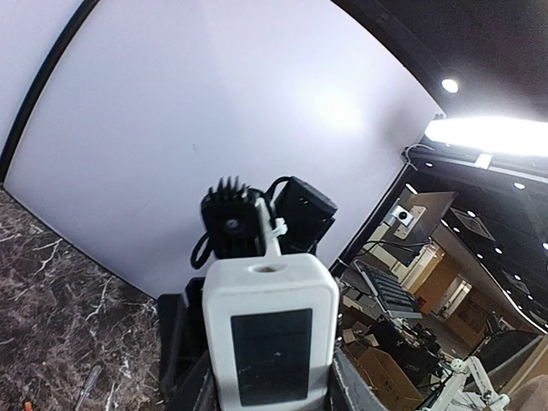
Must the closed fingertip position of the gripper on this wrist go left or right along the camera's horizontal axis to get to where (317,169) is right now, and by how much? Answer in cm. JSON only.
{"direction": "right", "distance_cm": 13.0}

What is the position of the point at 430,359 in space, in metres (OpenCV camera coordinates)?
(2.049, 1.912, 2.947)

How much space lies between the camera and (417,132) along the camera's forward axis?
0.764 meters

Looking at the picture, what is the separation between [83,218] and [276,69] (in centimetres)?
66.6

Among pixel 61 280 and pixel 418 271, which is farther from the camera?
pixel 418 271

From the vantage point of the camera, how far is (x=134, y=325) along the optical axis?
585mm

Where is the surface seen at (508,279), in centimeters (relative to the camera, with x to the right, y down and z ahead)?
(500.3, 151.3, 452.6)

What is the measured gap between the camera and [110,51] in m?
0.629

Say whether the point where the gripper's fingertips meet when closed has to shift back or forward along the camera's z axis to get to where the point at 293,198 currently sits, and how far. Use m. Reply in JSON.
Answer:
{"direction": "forward", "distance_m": 0.179}

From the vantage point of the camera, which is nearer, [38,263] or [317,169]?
[38,263]

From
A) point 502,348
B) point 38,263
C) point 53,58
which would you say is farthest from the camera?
point 502,348

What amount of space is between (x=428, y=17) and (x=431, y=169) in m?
1.960

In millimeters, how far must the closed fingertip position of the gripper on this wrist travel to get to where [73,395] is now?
466

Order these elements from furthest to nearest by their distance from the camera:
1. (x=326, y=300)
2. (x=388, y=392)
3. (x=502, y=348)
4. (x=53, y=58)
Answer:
(x=502, y=348) → (x=388, y=392) → (x=53, y=58) → (x=326, y=300)

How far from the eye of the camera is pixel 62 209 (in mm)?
709

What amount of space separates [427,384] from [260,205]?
395.2 centimetres

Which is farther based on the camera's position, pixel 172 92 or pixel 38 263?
pixel 172 92

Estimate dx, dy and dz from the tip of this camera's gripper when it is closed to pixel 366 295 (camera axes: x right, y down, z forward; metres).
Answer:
(0.306, 0.221, 0.750)

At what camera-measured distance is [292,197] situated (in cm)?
27.2

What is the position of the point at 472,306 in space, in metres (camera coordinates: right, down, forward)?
(4.384, 2.142, 4.958)

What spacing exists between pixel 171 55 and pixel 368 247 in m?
0.757

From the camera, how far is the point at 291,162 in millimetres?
751

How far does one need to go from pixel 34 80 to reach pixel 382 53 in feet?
3.206

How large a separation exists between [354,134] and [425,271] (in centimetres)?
635.1

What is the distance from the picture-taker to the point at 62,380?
1.114 feet

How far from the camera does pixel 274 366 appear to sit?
0.234 feet

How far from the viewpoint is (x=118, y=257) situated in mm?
759
